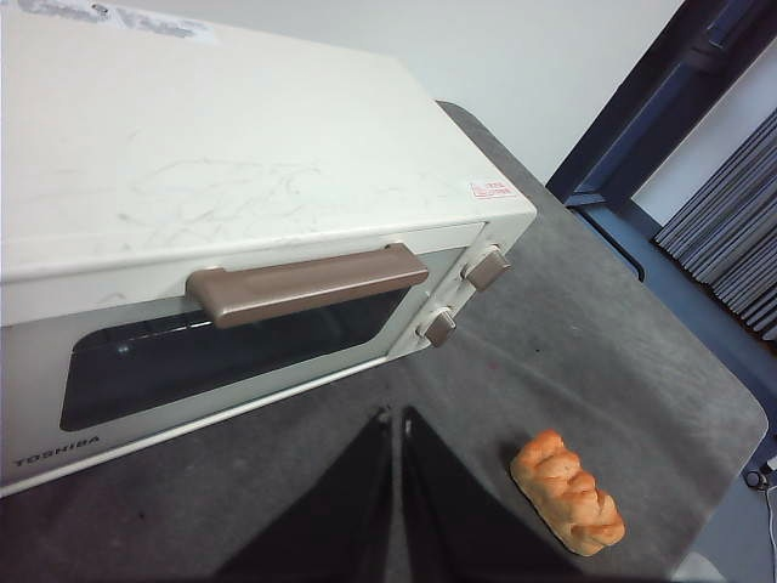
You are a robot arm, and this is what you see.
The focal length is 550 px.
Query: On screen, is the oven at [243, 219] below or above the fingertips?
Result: above
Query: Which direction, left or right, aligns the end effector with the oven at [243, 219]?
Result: left
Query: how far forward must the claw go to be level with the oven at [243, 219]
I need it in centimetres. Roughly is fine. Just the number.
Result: 14
